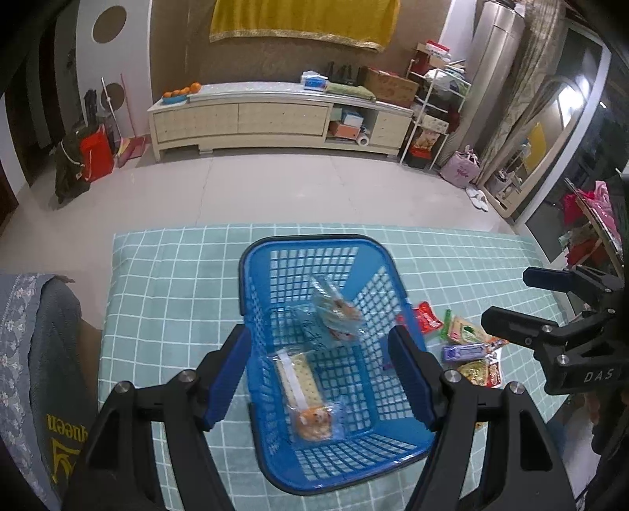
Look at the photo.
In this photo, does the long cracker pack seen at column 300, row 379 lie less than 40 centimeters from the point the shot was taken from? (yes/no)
yes
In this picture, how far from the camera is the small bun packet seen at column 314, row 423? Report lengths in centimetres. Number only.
23.4
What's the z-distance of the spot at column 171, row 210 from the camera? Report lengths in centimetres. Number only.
101.2
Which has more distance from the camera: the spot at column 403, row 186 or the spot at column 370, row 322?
spot at column 403, row 186
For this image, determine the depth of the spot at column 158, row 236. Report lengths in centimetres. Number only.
37.9
